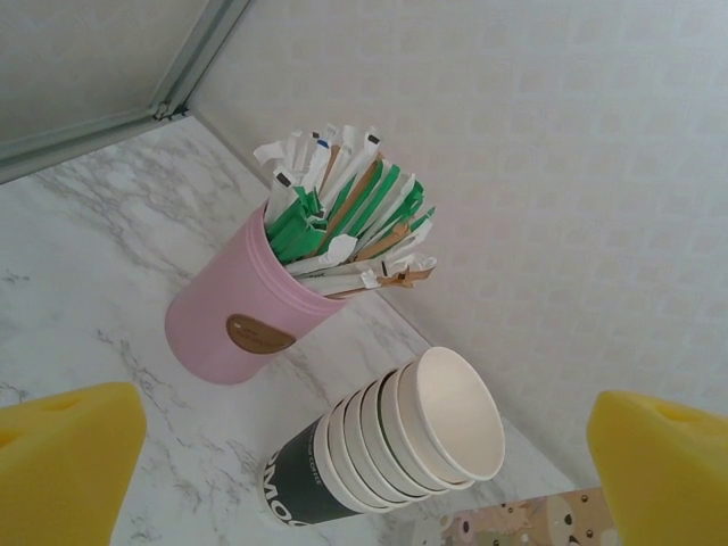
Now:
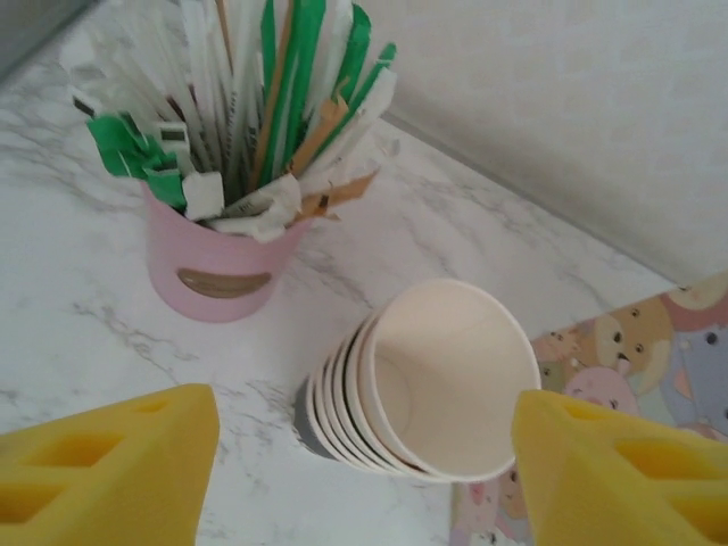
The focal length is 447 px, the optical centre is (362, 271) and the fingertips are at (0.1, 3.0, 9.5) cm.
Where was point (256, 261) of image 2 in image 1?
[300, 320]
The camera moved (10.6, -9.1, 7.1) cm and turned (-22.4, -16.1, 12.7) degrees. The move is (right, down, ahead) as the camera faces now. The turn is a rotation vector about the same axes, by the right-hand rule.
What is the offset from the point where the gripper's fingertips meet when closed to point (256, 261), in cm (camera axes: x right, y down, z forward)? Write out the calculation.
Same point in image 1: (300, 320)
Lens distortion: small
Corrected for the turn = (300, 320) rotated by (22.4, 16.1, -12.7) degrees = (420, 140)
Shift in x = 420 - 256 = 164 px
Pixels from centre = 420 - 362 = 58 px
Depth = (focal length * move right - pixels from centre * move ahead) / shift = (447 * 10.6 - 58 * 7.1) / 164 = (4738.2 - 411.8) / 164 = 4326.4 / 164 = 26.4 cm
Right of the camera = (x - centre x) * depth / focal length = (256 - 362) * 26.4 / 447 = -6.3 cm
Down from the camera = (y - centre y) * depth / focal length = (261 - 271) * 26.4 / 447 = -0.6 cm
From the fingertips = (right, down, depth) - fingertips = (-6.3, -0.6, 26.4) - (0.1, 3.0, 9.5) = (-6.4, -3.6, 16.9) cm
Is that point where the fingertips would close? no
